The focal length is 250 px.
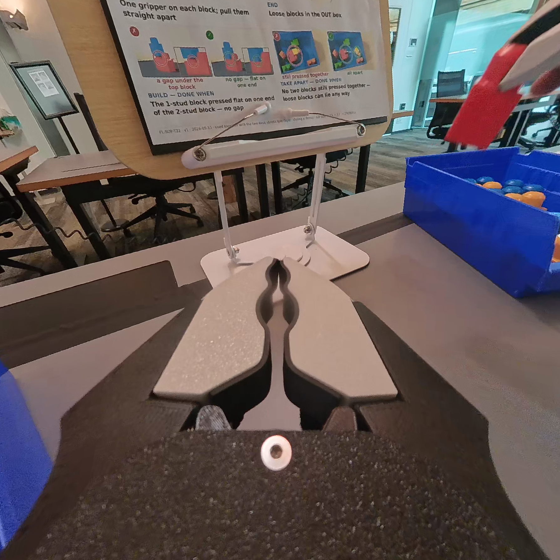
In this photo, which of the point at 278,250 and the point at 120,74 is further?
the point at 278,250

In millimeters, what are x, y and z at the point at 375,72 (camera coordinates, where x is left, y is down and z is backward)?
(-114, -247, -300)

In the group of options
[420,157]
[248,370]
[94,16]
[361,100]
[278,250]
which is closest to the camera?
[248,370]

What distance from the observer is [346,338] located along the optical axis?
0.080m

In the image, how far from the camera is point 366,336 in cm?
8.1

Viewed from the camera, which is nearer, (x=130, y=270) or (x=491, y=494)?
(x=491, y=494)

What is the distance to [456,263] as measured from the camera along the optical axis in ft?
1.168

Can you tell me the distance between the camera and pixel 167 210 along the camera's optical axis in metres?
2.143

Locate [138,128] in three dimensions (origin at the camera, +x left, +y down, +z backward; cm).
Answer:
(12.8, -13.6, -22.7)

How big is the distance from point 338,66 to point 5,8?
22.211 ft

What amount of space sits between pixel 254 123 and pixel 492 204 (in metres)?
0.284

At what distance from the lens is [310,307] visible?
9.3 cm

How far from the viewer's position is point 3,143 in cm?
289.3

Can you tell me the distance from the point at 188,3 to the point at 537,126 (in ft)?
18.933

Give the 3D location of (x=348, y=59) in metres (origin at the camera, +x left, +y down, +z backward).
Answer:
(-0.077, -0.249, -0.285)

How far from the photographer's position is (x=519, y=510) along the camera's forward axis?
15.0cm

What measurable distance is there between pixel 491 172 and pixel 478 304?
34.4 cm

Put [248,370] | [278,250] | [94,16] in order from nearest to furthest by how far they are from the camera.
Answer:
[248,370] → [94,16] → [278,250]

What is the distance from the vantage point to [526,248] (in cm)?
26.3

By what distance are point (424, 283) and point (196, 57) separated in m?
0.347

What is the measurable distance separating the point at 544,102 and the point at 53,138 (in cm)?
609.2

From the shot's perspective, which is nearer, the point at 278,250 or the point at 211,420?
the point at 211,420

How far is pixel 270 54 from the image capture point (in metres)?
0.255
